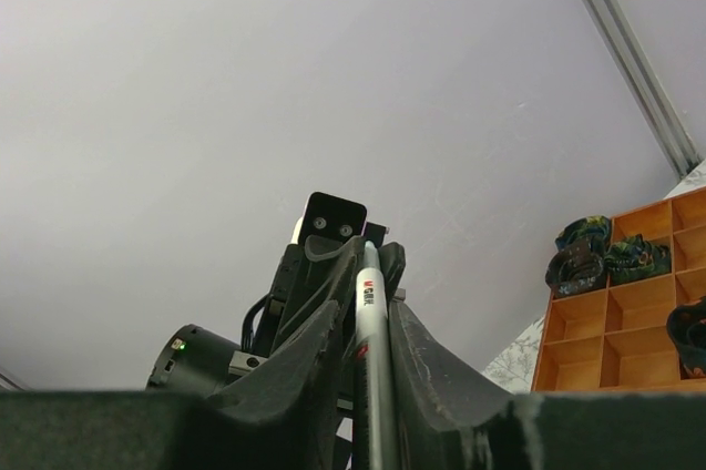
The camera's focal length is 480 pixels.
(1) How far laterally do the gripper fingers have to travel to be aligned with the marker, in centimeters? Number only. Positive means right.
Solution: 0.2
